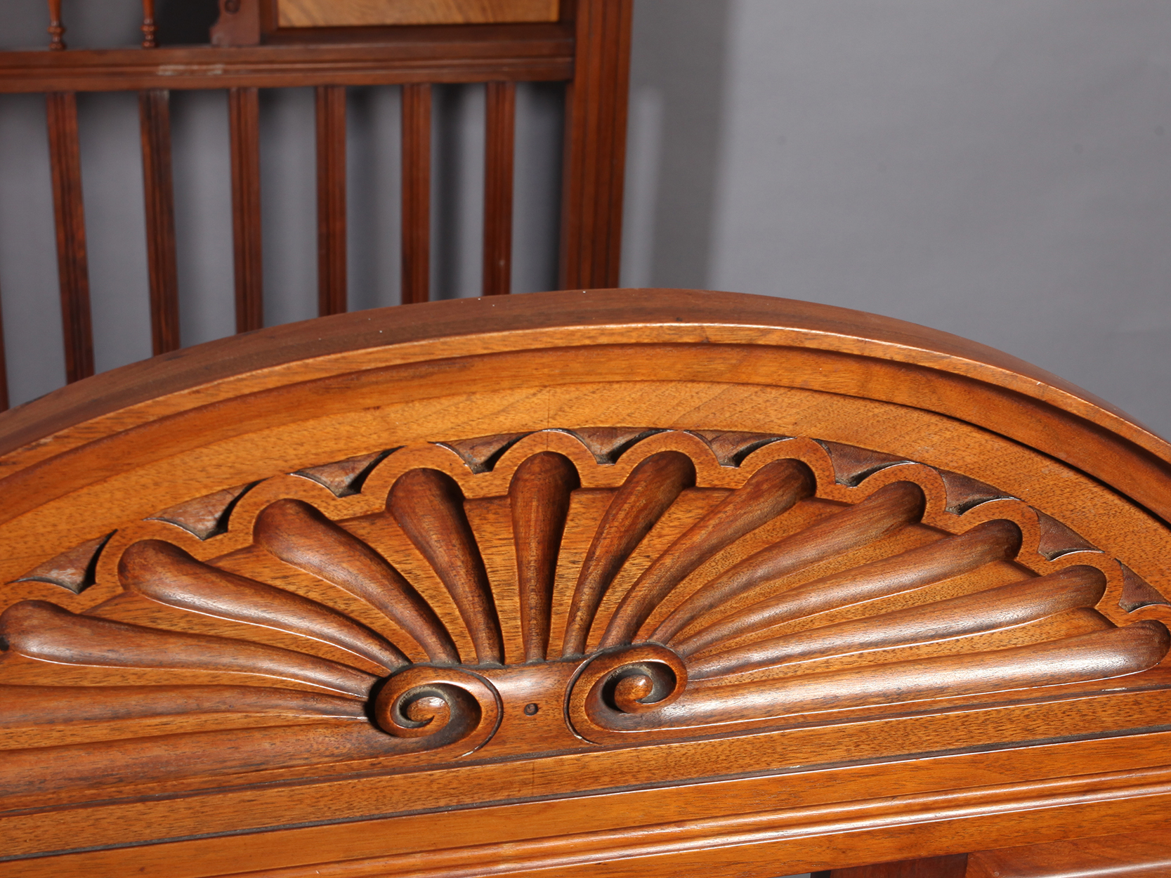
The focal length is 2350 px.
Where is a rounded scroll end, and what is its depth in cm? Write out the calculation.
Pixel: (436, 706)
Edges: (371, 700), (497, 712)
Apparent size = √((497 - 371)² + (712 - 700)²) = 127 px
Physical size ≈ 5.5 cm
Distance from the camera = focal length · physical size / apparent size = 2350 · 5.5 / 127 = 101.8 cm
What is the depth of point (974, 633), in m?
1.086
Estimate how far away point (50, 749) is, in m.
0.995
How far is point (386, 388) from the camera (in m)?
0.963
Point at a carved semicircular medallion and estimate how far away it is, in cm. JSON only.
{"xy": [483, 627], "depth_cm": 102.1}
